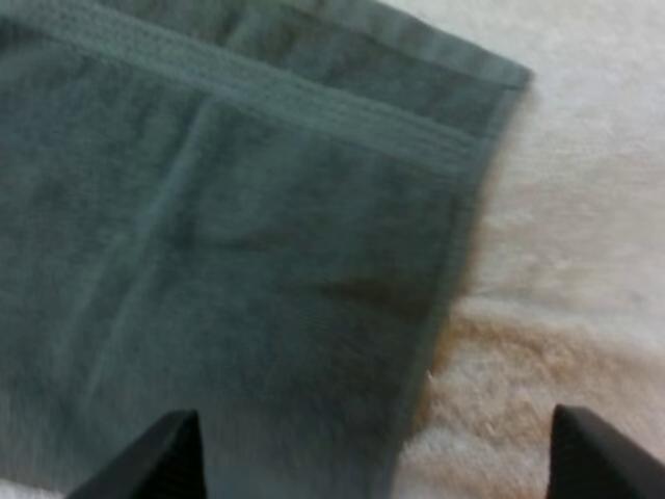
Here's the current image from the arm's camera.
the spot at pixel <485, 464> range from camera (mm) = 304
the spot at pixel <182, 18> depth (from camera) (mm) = 332
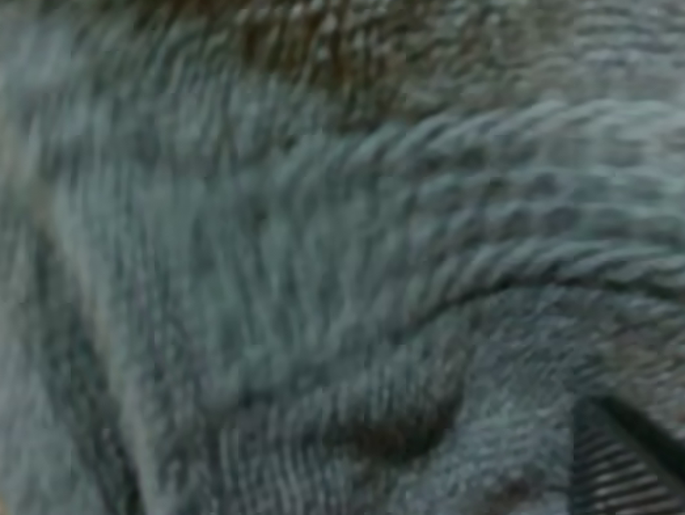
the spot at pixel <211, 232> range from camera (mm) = 97
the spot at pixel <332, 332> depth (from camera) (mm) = 103
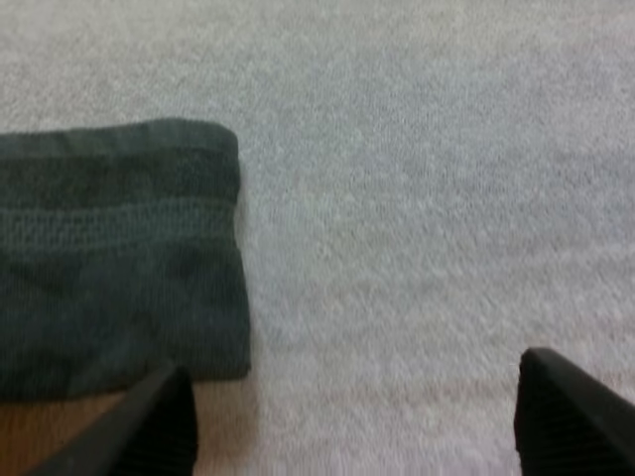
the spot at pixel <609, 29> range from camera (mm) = 432
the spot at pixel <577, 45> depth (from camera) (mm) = 424
